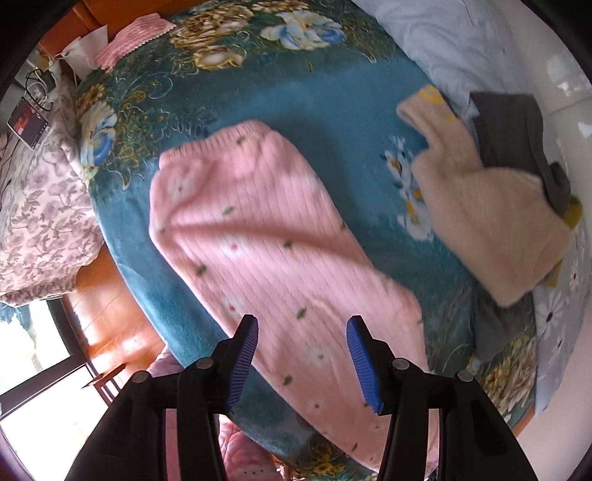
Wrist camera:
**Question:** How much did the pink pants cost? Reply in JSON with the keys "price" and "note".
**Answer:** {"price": null, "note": "The photo doesn't show what the pants cost, so I can't tell."}

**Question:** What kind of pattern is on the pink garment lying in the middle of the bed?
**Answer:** Small pale flowers and green leaves

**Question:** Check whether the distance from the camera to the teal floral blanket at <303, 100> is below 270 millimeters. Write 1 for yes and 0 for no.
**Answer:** 0

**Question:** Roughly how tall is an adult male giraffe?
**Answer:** About 5 to 5.5 metres

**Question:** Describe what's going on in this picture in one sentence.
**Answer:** A two-fingered gripper is held above a bed where some pink pants lie spread out on a teal floral cover, with beige and dark clothes off to the right.

